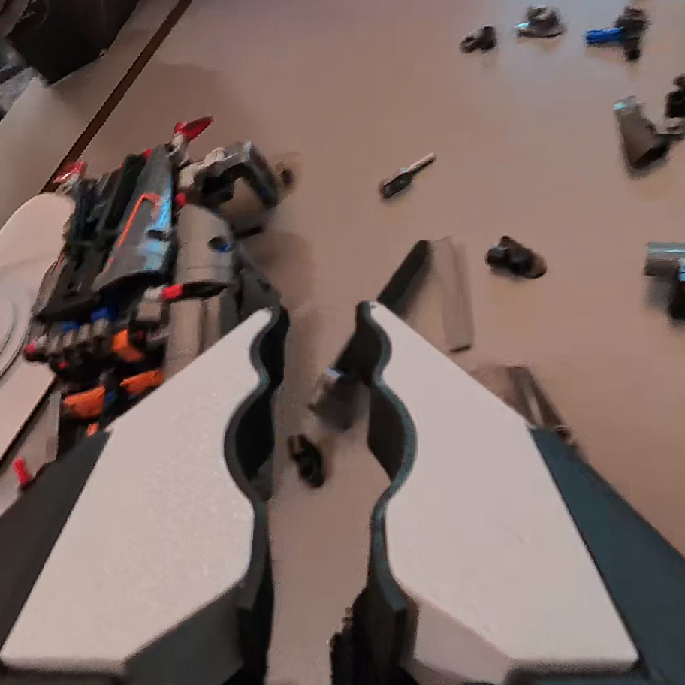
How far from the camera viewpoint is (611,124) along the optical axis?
251mm

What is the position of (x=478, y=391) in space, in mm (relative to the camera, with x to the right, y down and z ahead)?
(23, 9, 104)

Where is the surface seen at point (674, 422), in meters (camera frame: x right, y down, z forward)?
(0.099, 0.025, 0.184)

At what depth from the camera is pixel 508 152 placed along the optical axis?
26.8 centimetres

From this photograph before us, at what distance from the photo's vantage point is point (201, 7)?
19.18 inches

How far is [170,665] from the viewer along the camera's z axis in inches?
2.47

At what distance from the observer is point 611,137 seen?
249 millimetres

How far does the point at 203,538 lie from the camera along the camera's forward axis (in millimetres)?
74

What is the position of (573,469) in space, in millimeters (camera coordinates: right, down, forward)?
(33, 19, 87)

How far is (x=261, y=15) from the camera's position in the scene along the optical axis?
43.5cm

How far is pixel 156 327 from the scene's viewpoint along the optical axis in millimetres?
237

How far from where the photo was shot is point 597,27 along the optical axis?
282mm
